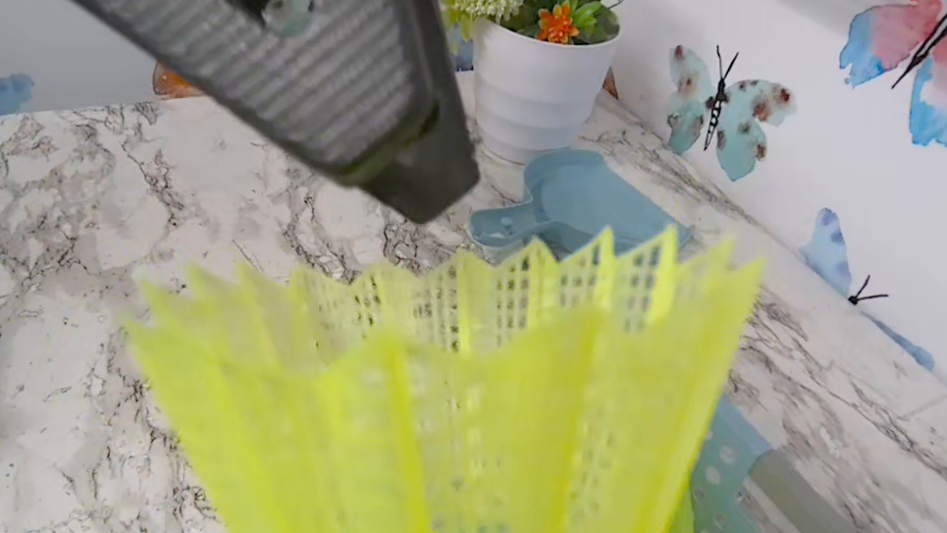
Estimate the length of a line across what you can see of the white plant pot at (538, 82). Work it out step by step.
Actual size: about 10.3 cm
Edges: (475, 89), (593, 101)
Size in the image = sqrt((593 - 475)^2 + (101 - 89)^2) = 119 px
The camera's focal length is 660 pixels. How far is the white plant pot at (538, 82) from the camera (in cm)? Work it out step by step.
Depth = focal length * actual size / size in the image = 660 * 10.3 / 119 = 57.1 cm
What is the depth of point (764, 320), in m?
0.51
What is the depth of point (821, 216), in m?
0.55
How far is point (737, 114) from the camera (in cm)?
60.4
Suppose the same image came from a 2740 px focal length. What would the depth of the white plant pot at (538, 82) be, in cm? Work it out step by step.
Depth = focal length * actual size / size in the image = 2740 * 10.3 / 119 = 237.2 cm
